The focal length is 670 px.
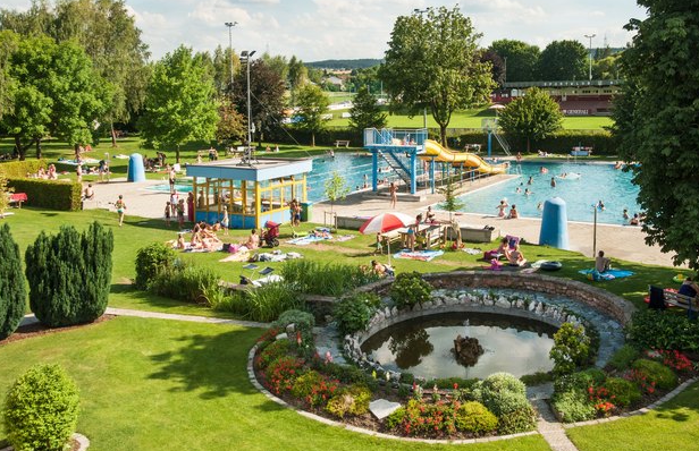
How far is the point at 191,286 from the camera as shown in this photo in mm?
19993

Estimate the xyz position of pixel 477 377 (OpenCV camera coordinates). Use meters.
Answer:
(2.76, 3.30, 14.46)

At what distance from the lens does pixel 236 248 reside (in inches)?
1025

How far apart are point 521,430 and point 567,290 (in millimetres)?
9191

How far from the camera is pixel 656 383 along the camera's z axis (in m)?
12.7

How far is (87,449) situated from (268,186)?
21.5 m

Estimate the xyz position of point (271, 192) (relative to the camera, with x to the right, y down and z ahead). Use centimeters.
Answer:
(-370, -159, 3185)

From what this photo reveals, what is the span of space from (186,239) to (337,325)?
14018 mm

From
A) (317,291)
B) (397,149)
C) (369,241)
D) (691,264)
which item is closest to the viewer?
(691,264)

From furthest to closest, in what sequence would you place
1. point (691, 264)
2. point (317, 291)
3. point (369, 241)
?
point (369, 241) → point (317, 291) → point (691, 264)

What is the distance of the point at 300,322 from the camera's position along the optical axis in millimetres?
16026

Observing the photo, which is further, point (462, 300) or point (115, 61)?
point (115, 61)

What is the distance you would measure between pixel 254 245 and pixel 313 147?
162 ft

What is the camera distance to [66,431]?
10689 mm

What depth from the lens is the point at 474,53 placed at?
57.3 m

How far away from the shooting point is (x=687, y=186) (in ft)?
47.4

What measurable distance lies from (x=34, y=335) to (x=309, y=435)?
29.3 ft

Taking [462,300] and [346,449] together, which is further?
[462,300]

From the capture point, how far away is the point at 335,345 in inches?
642

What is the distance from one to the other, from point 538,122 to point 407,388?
2195 inches

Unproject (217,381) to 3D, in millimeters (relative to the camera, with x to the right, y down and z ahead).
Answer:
(-2730, 3222, 13824)

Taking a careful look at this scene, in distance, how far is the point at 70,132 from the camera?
49631 mm
